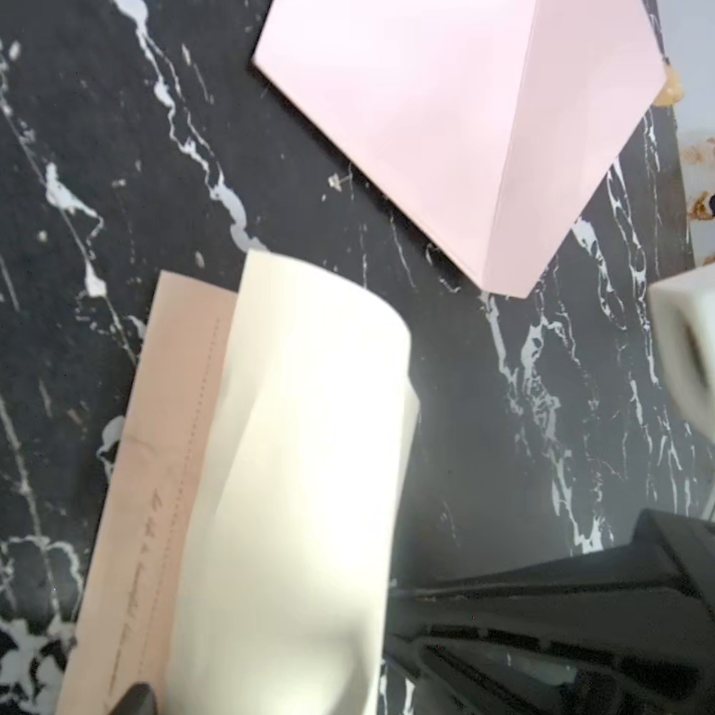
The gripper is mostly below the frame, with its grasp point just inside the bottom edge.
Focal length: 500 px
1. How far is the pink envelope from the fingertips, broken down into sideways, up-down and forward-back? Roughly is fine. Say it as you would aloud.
Eight centimetres right, then eleven centimetres up, then sixteen centimetres forward
